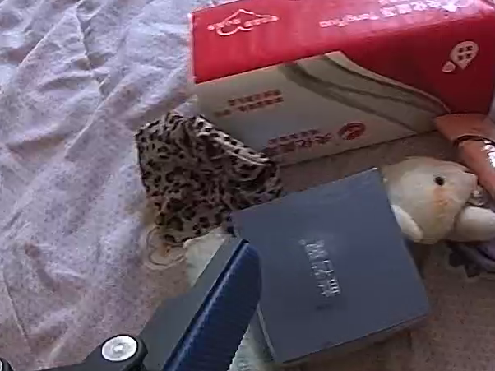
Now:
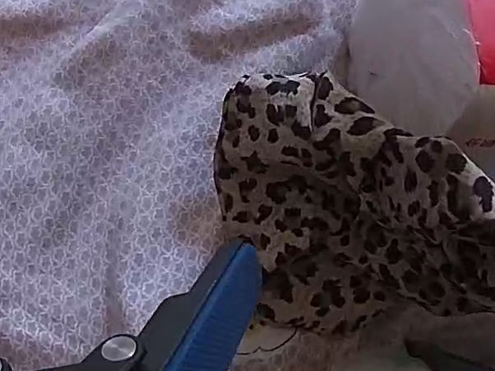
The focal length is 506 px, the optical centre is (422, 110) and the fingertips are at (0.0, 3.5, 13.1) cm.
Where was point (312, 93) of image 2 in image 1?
[165, 121]
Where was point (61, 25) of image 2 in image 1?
[66, 135]
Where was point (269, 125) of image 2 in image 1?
[151, 142]
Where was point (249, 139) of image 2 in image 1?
[146, 153]
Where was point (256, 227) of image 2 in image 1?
[161, 196]
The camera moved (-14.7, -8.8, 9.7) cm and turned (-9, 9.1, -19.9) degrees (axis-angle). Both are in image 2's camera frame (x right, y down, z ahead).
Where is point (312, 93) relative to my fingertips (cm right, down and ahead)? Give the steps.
In image 1: (165, 121)
Lens distortion: too large to triangulate
Depth by eye ~ 14.1 cm
Right of the camera = (x - centre x) * depth / focal length = (312 - 422) * 14.1 / 506 = -3.1 cm
Down from the camera = (y - centre y) * depth / focal length = (93 - 110) * 14.1 / 506 = -0.5 cm
Offset = (right, down, depth) - fingertips = (-3.1, -0.5, 14.1) - (0.0, 3.5, 13.1) = (-3.1, -4.0, 1.0) cm
Between the fingers? no
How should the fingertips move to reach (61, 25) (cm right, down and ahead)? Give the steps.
In image 1: (66, 135)
Lens distortion: too large to triangulate
Depth by eye ~ 14.3 cm
Right of the camera ~ -12.7 cm
Down from the camera ~ -3.0 cm
Offset = (right, down, depth) - fingertips = (-12.7, -3.0, 14.3) - (0.0, 3.5, 13.1) = (-12.7, -6.5, 1.2) cm
Between the fingers? no
